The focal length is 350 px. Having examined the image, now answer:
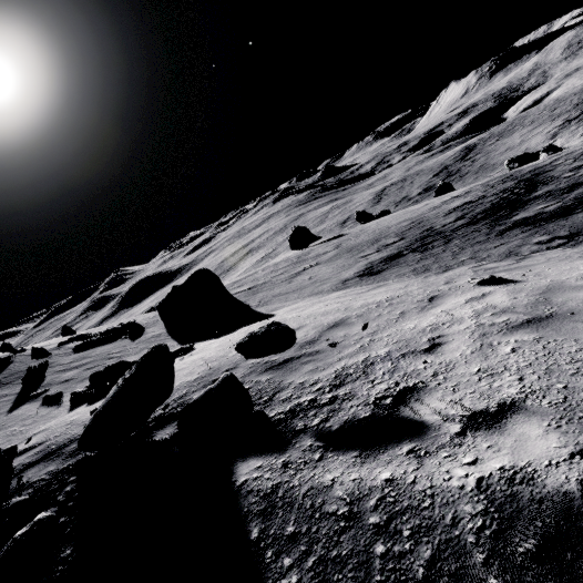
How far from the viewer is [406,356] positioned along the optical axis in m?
5.18

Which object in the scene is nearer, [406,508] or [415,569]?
[415,569]

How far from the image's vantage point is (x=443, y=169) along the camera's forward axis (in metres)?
68.7

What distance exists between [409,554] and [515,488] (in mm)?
852

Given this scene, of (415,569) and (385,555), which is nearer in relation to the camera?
(415,569)

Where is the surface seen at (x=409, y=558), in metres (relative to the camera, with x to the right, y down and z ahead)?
(0.80, 1.79, 2.30)

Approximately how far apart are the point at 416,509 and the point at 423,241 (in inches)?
601

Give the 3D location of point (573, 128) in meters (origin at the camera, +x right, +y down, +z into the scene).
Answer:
(40.61, -23.40, 50.40)

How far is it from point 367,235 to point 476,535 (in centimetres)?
2109

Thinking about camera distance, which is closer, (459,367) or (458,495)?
(458,495)

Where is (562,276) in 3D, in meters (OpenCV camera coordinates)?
(5.21, -0.28, 6.66)

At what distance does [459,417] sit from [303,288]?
41.2ft

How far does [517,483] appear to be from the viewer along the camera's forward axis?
7.71 ft

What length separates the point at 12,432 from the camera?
8603 mm

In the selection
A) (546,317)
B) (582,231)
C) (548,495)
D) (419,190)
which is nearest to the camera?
(548,495)

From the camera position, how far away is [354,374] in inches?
205

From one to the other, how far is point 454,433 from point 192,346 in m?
8.83

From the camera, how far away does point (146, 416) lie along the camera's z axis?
18.1 ft

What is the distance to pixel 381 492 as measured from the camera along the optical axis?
2753mm

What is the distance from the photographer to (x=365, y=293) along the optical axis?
10937 mm

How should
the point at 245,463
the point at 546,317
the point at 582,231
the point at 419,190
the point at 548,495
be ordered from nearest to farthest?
the point at 548,495 < the point at 245,463 < the point at 546,317 < the point at 582,231 < the point at 419,190

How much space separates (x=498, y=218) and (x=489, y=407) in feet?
48.2

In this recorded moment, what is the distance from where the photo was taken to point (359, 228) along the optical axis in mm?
27237
